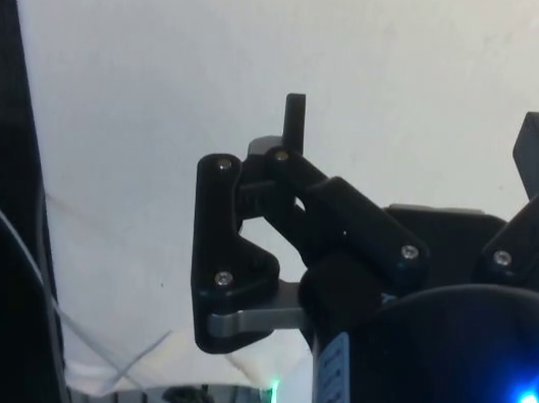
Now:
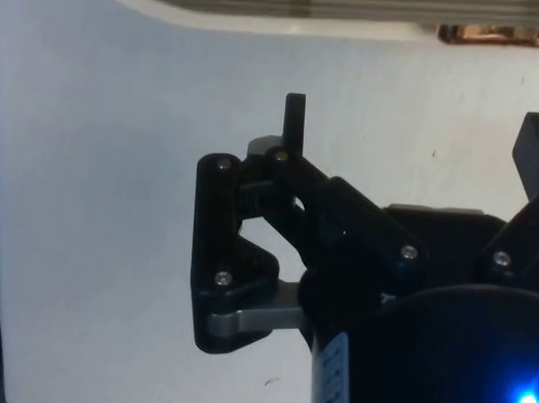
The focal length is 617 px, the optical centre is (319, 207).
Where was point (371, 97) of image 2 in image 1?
out of view
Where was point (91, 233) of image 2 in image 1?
[102, 23]
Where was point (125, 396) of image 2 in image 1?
[147, 188]
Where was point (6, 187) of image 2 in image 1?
out of view
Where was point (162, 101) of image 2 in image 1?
out of view
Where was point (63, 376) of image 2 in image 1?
[92, 168]
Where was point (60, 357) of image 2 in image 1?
[88, 150]
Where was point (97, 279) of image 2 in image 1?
[111, 70]
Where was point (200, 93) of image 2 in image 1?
out of view
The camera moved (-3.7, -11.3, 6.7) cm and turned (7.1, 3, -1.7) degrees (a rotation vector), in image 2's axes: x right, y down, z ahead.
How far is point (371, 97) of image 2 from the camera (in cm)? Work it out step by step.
In image 1: out of view, so can't triangulate
Depth ≈ 40.1 cm
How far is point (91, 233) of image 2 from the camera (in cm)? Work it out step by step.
In image 1: (102, 23)
Lens distortion: small
Corrected for the turn = (102, 23) rotated by (-7.1, -3, 1.7) degrees = (76, 94)
Disparity in y = 94 − 233 = -139 px
Pixels from centre = 94 − 207 = -113 px
Depth = (focal length × move down − pixels from centre × move ahead) / disparity = (617 × (-11.3) − (-113) × 6.7) / (-139) = (-6972.1 − (-757.1)) / (-139) = -6215 / (-139) = 44.7 cm
